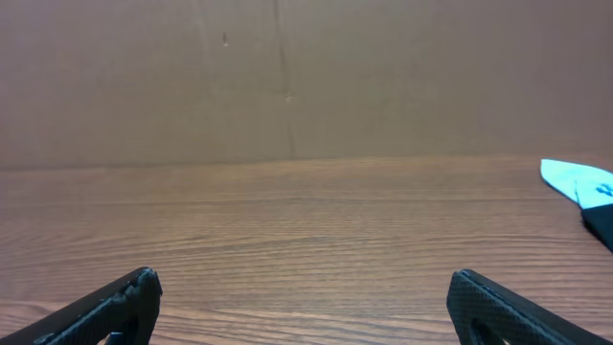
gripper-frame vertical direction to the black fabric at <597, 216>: down
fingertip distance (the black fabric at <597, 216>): 44.9 centimetres
